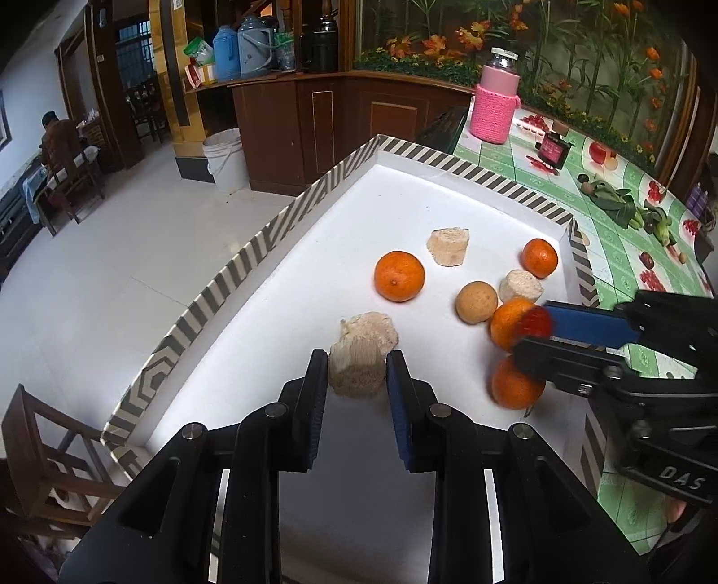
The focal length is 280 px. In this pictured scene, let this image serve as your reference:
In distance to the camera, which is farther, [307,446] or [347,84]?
[347,84]

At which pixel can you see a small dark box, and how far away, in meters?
(553, 151), 0.363 meters

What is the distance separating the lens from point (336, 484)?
0.11m

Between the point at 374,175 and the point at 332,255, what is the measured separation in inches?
4.74

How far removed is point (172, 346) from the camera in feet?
0.36

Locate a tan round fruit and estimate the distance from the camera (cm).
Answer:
(476,301), 15.1 cm

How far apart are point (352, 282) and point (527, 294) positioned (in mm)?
119

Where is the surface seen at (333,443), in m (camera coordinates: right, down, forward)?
(-0.011, 0.072, 0.120)

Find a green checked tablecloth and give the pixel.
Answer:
(628, 252)

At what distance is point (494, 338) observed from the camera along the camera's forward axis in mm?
150

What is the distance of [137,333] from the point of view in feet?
3.15

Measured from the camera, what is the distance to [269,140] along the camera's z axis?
128.7cm

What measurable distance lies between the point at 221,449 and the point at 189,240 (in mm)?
1577

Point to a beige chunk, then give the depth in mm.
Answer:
(358, 372), 114 mm

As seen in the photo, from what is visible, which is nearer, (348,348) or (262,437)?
(262,437)

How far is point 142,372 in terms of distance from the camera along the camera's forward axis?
9.4cm

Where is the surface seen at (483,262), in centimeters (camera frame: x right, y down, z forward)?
(10.1, -2.5, 20.1)

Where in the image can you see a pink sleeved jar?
(495, 106)

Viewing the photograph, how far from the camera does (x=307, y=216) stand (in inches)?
7.49

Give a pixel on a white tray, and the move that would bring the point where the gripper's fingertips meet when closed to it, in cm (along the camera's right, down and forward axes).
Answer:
(269,243), offset (-5.1, -6.5, 2.9)

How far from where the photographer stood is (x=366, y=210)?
8.84 inches

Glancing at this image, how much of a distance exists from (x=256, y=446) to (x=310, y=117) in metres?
1.46

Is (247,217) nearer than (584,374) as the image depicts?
No
